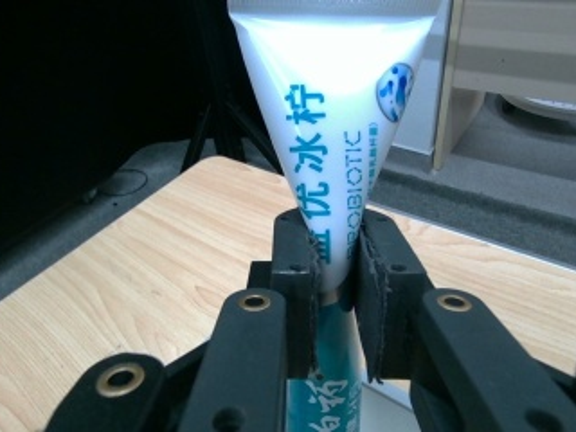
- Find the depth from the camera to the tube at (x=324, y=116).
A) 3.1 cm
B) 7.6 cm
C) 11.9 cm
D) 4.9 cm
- B
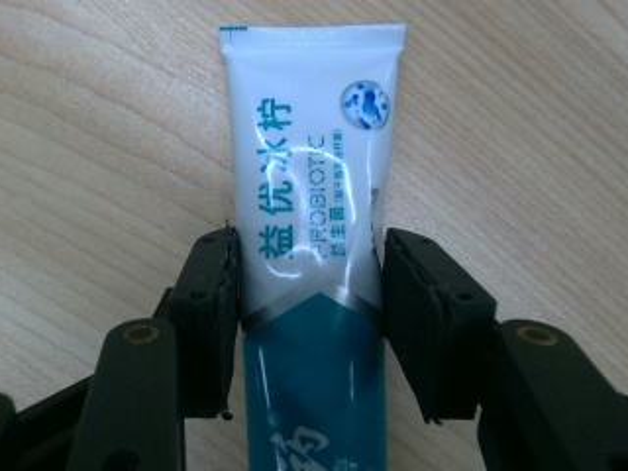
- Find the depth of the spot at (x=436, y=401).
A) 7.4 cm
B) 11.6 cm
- A
